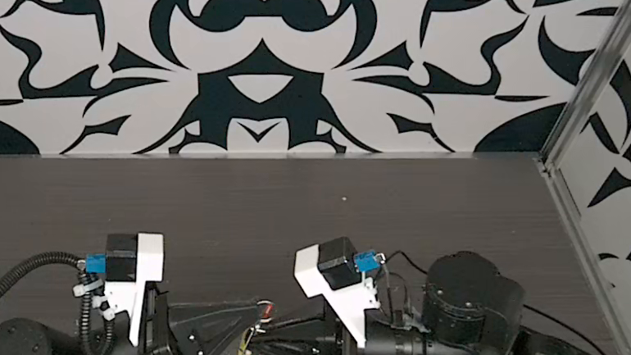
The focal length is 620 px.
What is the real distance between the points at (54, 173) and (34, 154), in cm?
7.5
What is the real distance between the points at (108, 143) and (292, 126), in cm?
37.0
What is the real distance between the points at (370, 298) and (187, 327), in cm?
15.7
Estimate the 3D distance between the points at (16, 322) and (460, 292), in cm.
34.1
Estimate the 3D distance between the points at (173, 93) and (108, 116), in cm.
14.2
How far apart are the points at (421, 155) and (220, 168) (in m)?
0.414
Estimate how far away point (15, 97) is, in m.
1.166
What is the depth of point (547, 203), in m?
1.200
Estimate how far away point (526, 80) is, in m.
1.152
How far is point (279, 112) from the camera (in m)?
1.180
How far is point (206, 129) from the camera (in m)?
1.237
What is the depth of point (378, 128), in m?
1.231
